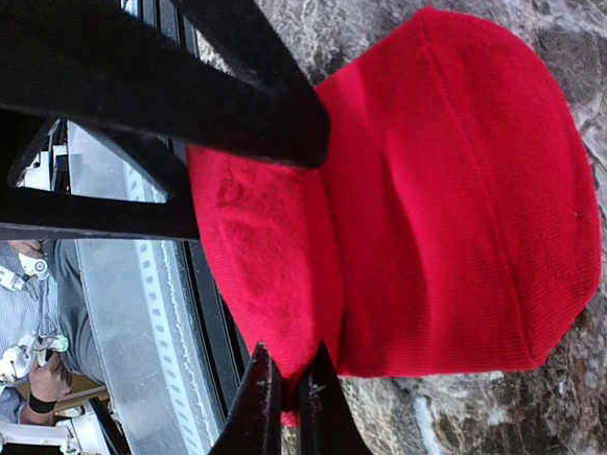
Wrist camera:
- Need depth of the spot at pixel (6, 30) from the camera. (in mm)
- about 24 millimetres
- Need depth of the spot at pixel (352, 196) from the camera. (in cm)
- about 8.9 centimetres
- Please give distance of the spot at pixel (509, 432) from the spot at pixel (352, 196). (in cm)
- about 7.1 centimetres
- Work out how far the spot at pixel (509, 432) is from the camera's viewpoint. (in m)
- about 0.065 metres
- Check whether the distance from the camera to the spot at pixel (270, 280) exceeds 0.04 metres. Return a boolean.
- true
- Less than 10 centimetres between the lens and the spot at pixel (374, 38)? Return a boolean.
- true
